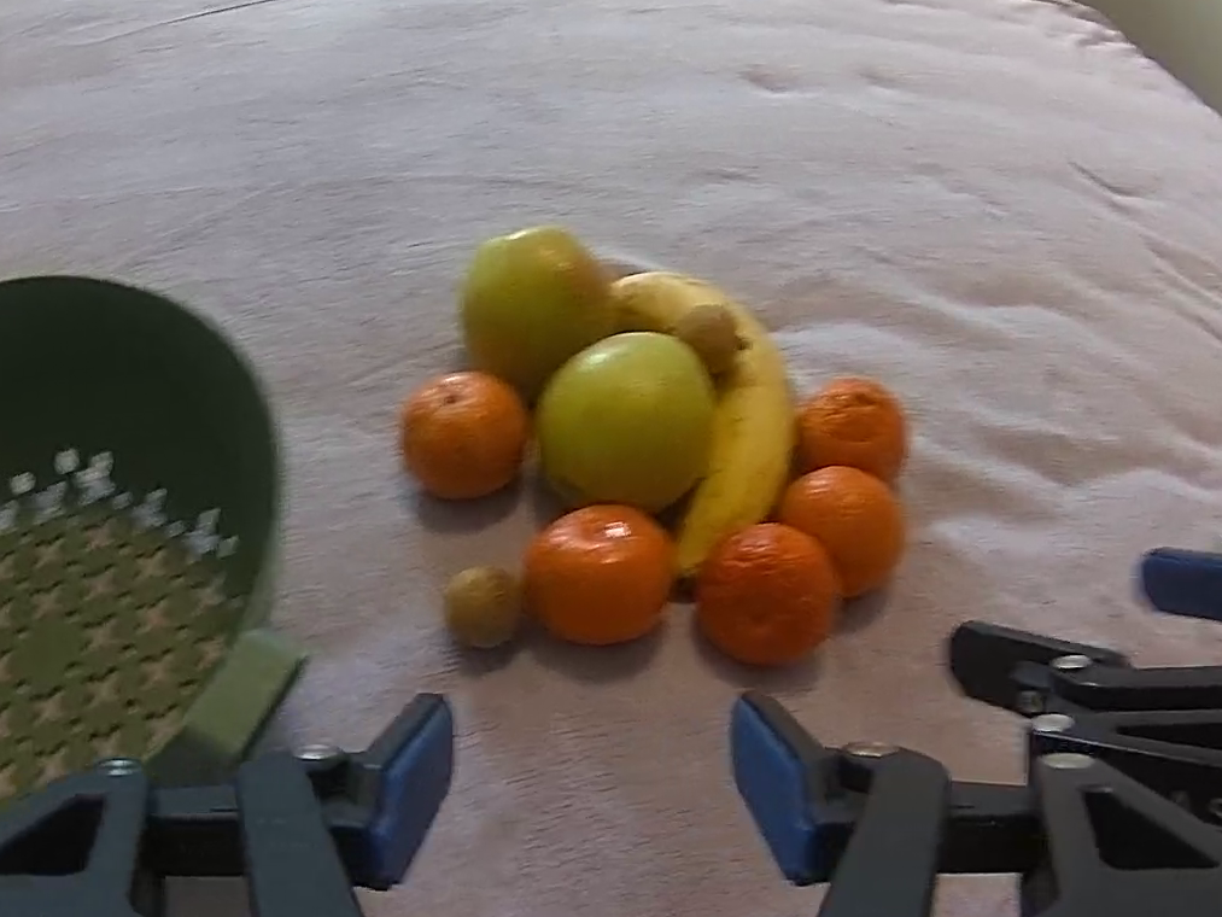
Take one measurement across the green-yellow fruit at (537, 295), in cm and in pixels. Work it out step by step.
Real size ≈ 6.0 cm
Opposite edges: (468, 355), (588, 252)
Size in the image = √((588 − 468)² + (355 − 252)²) = 158 px
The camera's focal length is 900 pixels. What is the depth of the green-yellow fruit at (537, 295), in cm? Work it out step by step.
Depth = focal length × real size ÷ size in the image = 900 × 6.0 ÷ 158 = 34.2 cm
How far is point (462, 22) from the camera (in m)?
0.575
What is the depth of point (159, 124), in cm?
46.0
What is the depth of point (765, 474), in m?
0.318
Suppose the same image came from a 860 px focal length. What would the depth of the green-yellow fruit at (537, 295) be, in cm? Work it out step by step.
Depth = focal length × real size ÷ size in the image = 860 × 6.0 ÷ 158 = 32.7 cm
